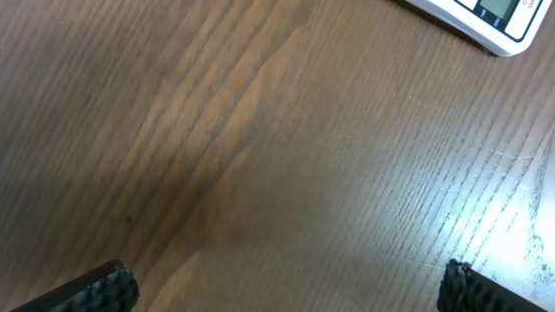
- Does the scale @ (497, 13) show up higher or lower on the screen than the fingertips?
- The scale @ (497, 13) is higher in the photo.
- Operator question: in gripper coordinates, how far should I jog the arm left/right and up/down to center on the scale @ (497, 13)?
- It's 12.9 centimeters to the right and 7.0 centimeters up.
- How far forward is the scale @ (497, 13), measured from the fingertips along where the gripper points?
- Close to 15.2 centimeters.
